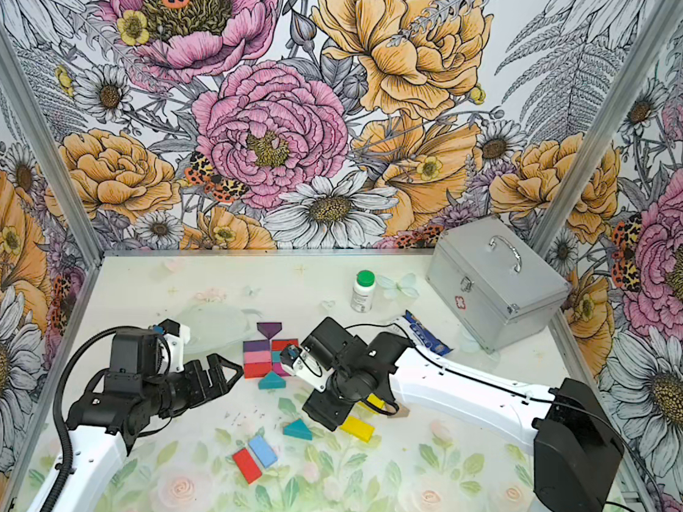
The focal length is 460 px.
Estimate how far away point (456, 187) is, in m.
1.12
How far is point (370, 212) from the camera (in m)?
1.18
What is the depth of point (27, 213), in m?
0.97
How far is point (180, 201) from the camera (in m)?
1.15
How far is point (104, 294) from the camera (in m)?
1.16
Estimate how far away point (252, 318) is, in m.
1.11
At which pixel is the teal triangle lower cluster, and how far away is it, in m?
(271, 381), 0.975 m
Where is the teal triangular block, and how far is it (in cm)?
(298, 428), 91.1 cm
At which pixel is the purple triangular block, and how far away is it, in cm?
(268, 329), 107.1 cm
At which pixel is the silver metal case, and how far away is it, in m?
(475, 270), 0.993 m
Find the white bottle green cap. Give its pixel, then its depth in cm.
(361, 298), 107.7 cm
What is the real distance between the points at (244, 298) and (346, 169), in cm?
39.4
